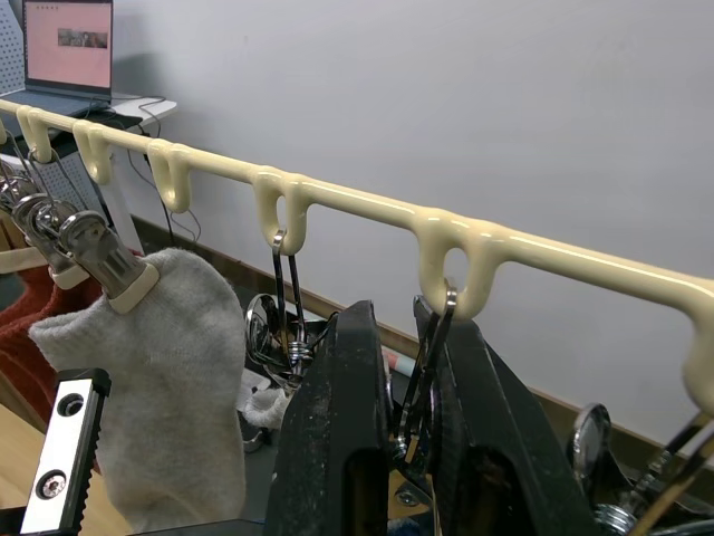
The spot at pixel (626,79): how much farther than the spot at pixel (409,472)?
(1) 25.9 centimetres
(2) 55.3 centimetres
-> 2
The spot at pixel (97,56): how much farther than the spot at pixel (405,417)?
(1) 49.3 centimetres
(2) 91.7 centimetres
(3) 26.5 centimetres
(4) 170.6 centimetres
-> 2
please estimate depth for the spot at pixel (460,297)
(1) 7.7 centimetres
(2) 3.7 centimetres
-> 1
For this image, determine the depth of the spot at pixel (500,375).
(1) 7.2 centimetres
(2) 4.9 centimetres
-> 1
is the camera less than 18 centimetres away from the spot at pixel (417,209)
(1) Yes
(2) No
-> 1
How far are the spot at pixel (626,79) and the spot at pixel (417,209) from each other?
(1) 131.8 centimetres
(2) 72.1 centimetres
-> 2
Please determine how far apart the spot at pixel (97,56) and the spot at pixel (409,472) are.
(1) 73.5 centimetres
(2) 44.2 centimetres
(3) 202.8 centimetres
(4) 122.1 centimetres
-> 4
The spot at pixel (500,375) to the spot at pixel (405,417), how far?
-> 1.8 centimetres
